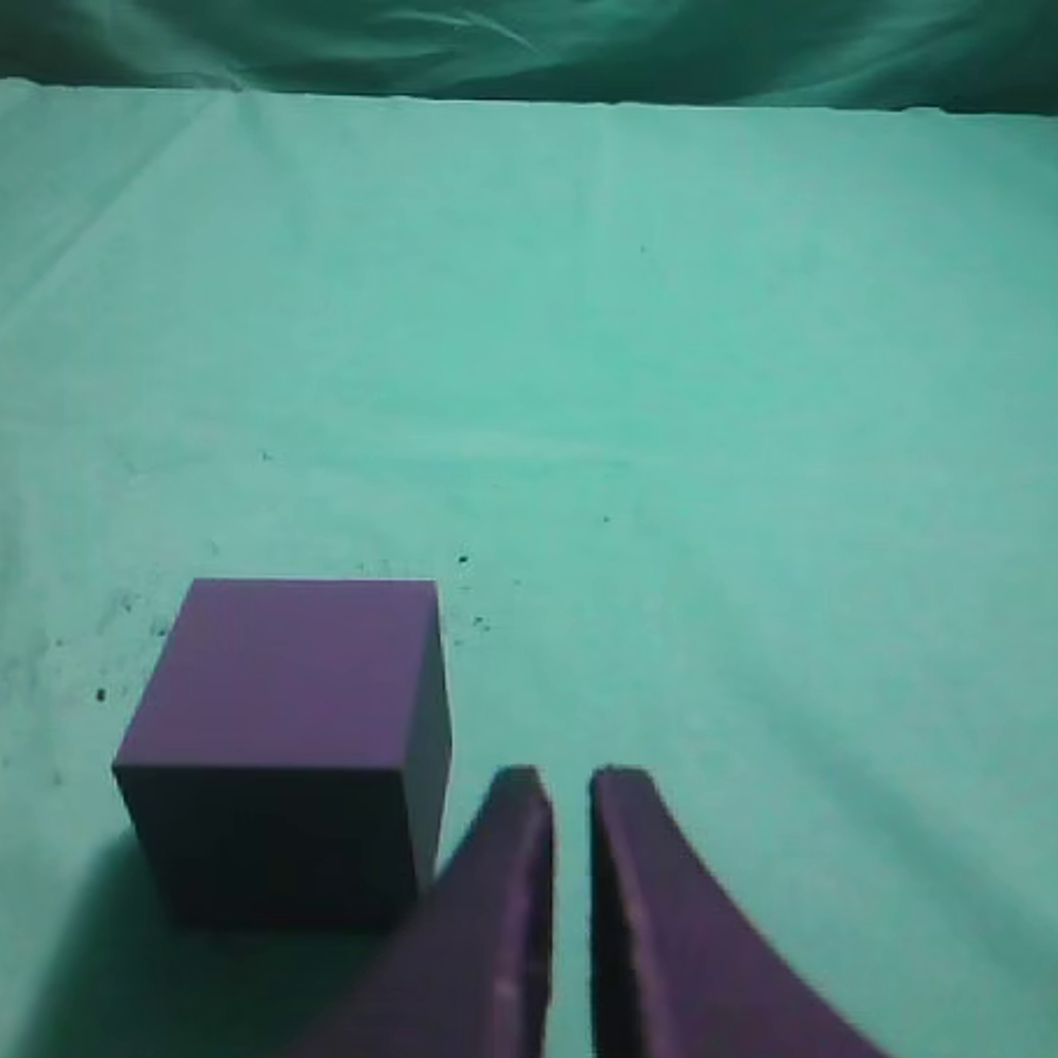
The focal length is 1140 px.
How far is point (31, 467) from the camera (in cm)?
38.2
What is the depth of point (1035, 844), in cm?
26.3
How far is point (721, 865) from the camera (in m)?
0.260
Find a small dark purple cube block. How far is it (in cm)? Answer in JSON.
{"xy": [292, 737], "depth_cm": 21.9}
